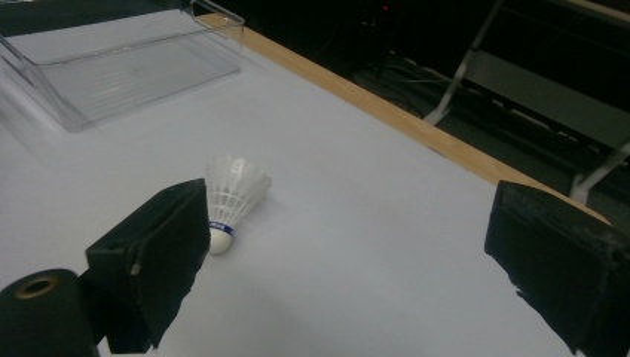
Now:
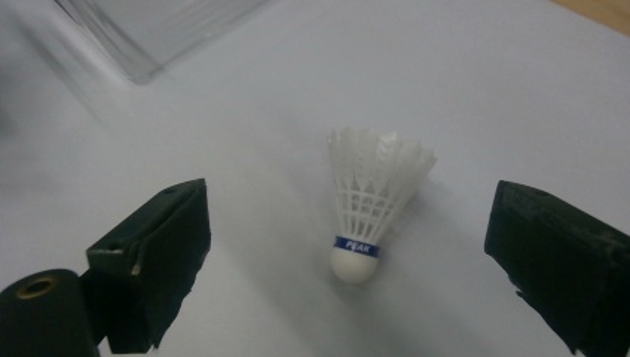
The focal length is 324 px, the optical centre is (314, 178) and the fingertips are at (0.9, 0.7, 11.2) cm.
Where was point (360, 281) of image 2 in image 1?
[220, 252]
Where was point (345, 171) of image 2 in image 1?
[213, 181]
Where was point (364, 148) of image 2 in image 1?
[224, 165]
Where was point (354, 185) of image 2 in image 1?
[217, 188]
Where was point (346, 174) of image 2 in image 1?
[213, 182]
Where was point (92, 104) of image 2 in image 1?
[28, 142]
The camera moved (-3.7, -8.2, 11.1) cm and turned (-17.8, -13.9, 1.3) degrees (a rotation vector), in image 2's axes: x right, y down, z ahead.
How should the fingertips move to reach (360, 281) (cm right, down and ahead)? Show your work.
Same point in image 1: (220, 252)
Lens distortion: small
Corrected for the turn = (220, 252) rotated by (17.8, 13.9, -1.3) degrees = (303, 150)
Shift in y = 150 - 281 = -131 px
Pixels from centre = 150 - 178 = -28 px
Depth = (focal length * move down - pixels from centre * move ahead) / shift = (324 * (-8.2) - (-28) * 11.1) / (-131) = (-2656.8 - (-310.8)) / (-131) = -2346 / (-131) = 17.9 cm
Right of the camera = (x - centre x) * depth / focal length = (360 - 314) * 17.9 / 324 = 2.5 cm
Down from the camera = (y - centre y) * depth / focal length = (281 - 178) * 17.9 / 324 = 5.7 cm
Offset = (right, down, depth) - fingertips = (2.5, 5.7, 17.9) - (0.9, 0.7, 11.2) = (1.6, 5.0, 6.7) cm
Would closing now pinch that exact spot? no
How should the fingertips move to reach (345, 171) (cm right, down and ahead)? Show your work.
Same point in image 1: (213, 181)
Lens distortion: small
Corrected for the turn = (213, 181) rotated by (17.8, 13.9, -1.3) degrees = (292, 80)
Shift in y = 80 - 171 = -91 px
Pixels from centre = 80 - 178 = -98 px
Depth = (focal length * move down - pixels from centre * move ahead) / shift = (324 * (-8.2) - (-98) * 11.1) / (-91) = (-2656.8 - (-1087.8)) / (-91) = -1569 / (-91) = 17.2 cm
Right of the camera = (x - centre x) * depth / focal length = (345 - 314) * 17.2 / 324 = 1.6 cm
Down from the camera = (y - centre y) * depth / focal length = (171 - 178) * 17.2 / 324 = -0.4 cm
Offset = (right, down, depth) - fingertips = (1.6, -0.4, 17.2) - (0.9, 0.7, 11.2) = (0.7, -1.1, 6.0) cm
Would closing now pinch that exact spot? no
